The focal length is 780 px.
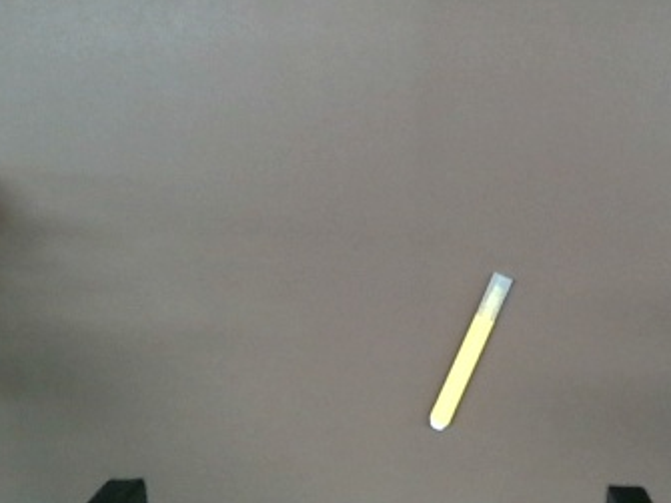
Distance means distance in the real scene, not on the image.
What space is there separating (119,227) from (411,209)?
0.755ft

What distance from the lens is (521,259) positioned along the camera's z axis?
0.584m

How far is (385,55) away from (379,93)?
2.8 cm

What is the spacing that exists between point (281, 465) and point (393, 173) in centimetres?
25.6

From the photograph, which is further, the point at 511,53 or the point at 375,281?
the point at 375,281

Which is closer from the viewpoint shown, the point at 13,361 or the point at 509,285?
the point at 509,285

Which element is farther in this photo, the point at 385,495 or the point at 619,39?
the point at 385,495

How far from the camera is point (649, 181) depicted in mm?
557

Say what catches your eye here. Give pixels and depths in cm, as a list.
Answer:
- yellow pen (469,353): 59.8 cm

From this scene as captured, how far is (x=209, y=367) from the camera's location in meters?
0.641

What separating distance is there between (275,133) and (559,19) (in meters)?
0.229

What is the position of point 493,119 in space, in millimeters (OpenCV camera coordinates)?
(119, -99, 568)

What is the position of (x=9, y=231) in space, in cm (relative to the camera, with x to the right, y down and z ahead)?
(-25.5, -1.7, 64.8)

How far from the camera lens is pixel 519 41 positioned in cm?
55.5

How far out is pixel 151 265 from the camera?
0.633 metres

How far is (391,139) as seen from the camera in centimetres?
58.4

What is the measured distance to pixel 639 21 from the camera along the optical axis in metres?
0.538

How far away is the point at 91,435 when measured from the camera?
0.669m
